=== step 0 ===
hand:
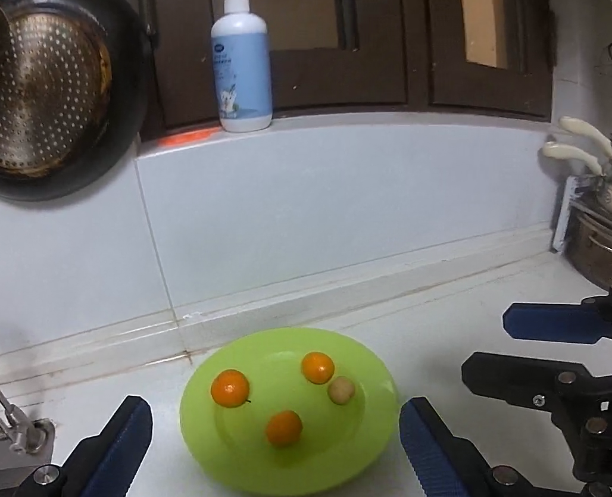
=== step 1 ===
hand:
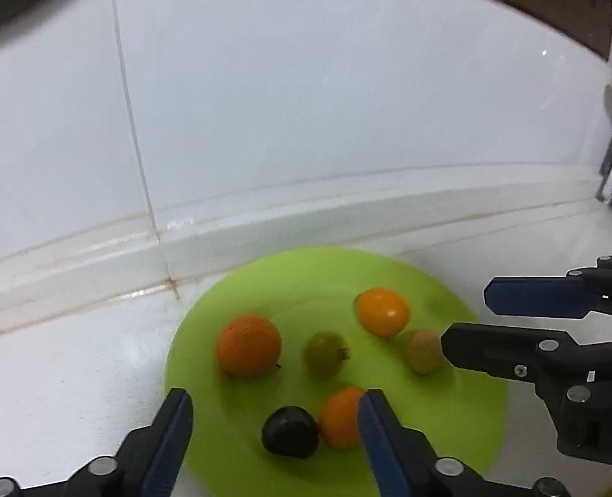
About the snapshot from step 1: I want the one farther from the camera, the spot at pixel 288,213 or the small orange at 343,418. the spot at pixel 288,213
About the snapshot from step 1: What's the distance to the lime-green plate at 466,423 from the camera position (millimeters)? 186 mm
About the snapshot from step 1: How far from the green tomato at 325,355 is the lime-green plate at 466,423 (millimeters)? 97 mm
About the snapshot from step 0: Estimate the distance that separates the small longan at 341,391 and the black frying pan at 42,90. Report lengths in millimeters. 390 mm
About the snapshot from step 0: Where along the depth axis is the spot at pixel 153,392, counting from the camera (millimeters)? 366 mm
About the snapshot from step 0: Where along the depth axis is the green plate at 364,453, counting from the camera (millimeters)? 277 mm
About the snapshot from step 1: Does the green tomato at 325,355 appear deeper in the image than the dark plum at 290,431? yes
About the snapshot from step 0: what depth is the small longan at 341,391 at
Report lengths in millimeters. 334 mm
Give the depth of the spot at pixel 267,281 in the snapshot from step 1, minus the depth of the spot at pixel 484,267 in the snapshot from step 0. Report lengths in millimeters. -299 mm
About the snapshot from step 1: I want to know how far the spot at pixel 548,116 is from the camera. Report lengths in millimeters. 366 mm
